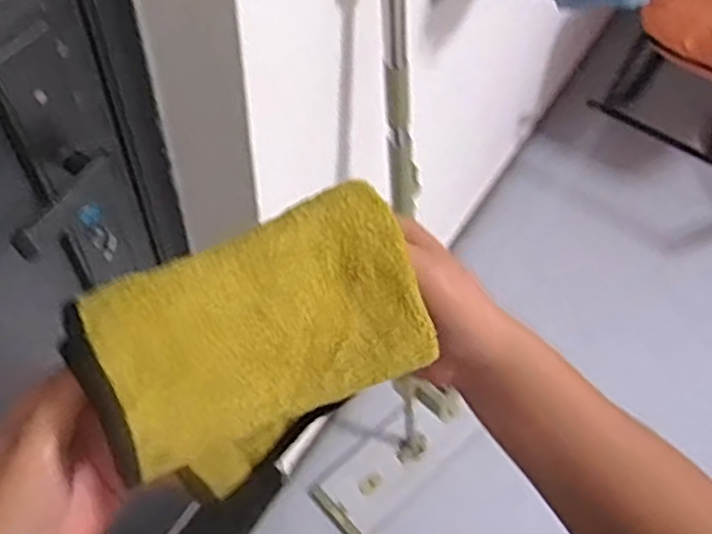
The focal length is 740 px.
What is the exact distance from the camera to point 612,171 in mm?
2095

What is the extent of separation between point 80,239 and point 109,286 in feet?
1.611

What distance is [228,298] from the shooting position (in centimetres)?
31.7

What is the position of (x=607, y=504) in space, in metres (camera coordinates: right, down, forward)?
(0.139, 0.131, 0.402)

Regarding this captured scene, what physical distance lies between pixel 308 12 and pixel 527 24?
46.71 inches

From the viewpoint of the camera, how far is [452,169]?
6.300 feet

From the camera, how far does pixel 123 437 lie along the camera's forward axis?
0.300 metres

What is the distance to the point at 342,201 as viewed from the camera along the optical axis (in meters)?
0.341

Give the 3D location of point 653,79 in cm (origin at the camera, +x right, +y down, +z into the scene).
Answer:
(86.6, -54.6, 211.7)

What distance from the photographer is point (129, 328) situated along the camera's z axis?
1.011 feet

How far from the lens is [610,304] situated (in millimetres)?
2301

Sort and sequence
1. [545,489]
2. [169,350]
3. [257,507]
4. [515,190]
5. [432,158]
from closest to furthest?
[169,350] → [545,489] → [257,507] → [432,158] → [515,190]

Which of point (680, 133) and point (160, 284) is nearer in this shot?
point (160, 284)

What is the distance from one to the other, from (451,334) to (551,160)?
71.86 inches

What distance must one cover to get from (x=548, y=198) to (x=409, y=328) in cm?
192.1

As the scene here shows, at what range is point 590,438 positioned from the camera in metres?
0.402

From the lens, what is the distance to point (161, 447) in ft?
0.987

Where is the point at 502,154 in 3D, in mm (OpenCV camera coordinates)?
(399, -306, 1994)

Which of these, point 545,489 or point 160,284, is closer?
point 160,284

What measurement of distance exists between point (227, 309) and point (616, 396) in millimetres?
2278

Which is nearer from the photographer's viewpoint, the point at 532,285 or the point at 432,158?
the point at 432,158

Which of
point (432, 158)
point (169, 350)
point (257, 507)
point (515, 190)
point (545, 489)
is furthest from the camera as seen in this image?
point (515, 190)

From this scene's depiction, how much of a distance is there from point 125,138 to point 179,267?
50.8 centimetres
